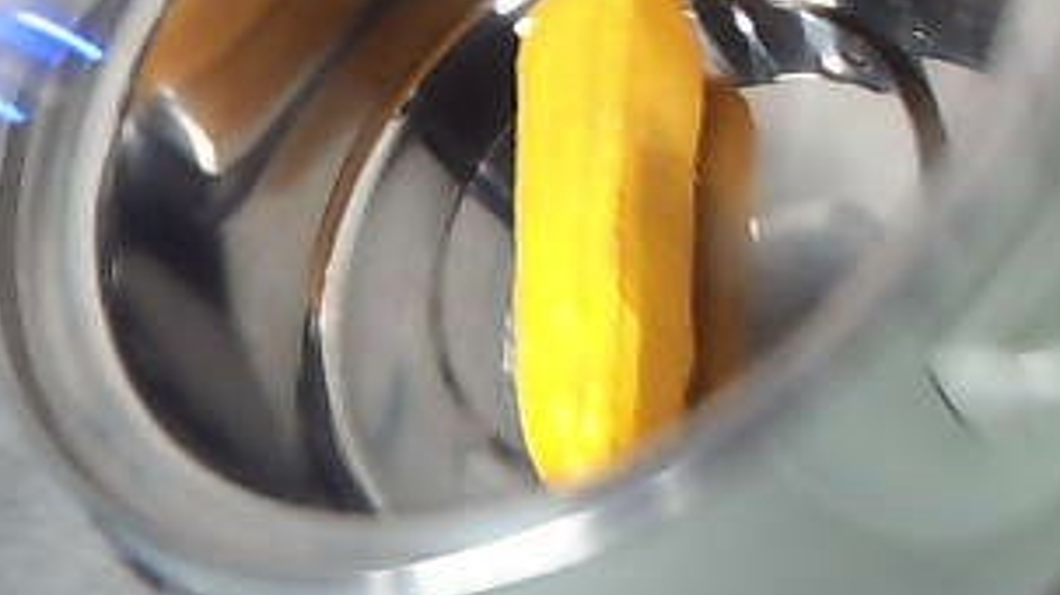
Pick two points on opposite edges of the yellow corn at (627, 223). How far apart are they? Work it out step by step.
Real size ≈ 4.0 cm
Edge pixels: (516, 222), (698, 225)
Size in the image = √((698 − 516)² + (225 − 222)²) = 182 px
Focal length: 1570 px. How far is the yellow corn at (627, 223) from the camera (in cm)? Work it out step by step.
Distance = focal length × real size ÷ size in the image = 1570 × 4.0 ÷ 182 = 34.5 cm
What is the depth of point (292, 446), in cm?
36.5
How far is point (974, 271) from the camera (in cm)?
23.7
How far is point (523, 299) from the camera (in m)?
0.333
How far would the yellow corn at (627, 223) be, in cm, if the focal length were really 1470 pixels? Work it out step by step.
Distance = focal length × real size ÷ size in the image = 1470 × 4.0 ÷ 182 = 32.3 cm
